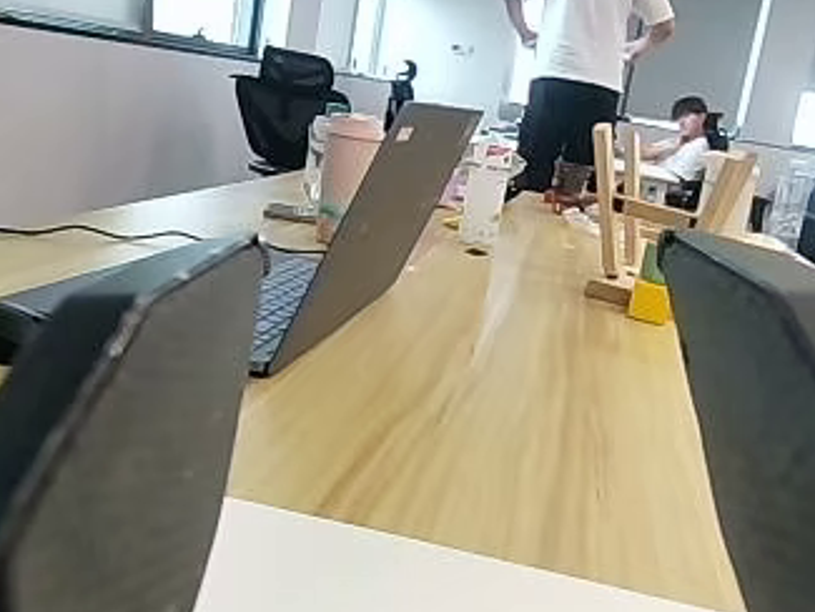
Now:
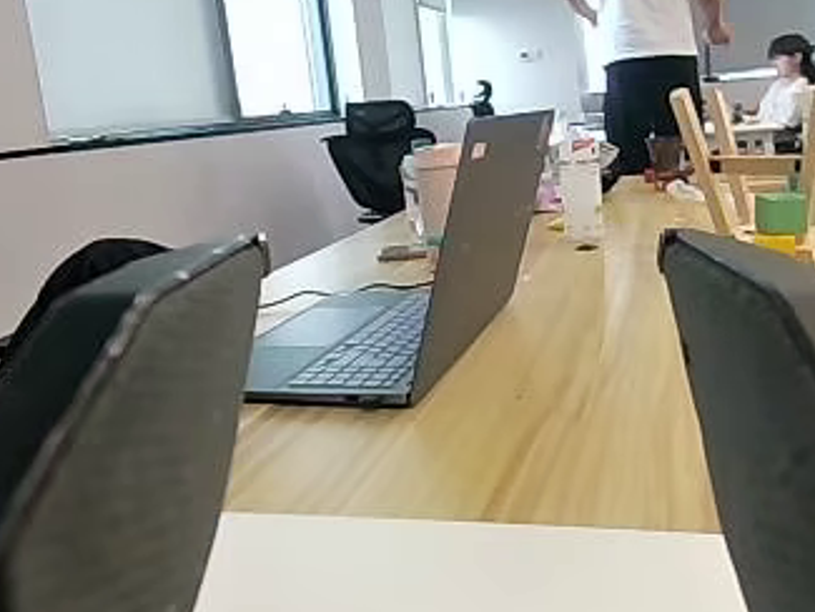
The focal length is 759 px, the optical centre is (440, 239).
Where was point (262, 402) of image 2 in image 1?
hidden
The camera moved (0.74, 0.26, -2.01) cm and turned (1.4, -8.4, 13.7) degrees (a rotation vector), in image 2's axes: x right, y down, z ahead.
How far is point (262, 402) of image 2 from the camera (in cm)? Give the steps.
Same point in image 1: hidden, so can't triangulate
Depth by eye ≈ 61.7 cm
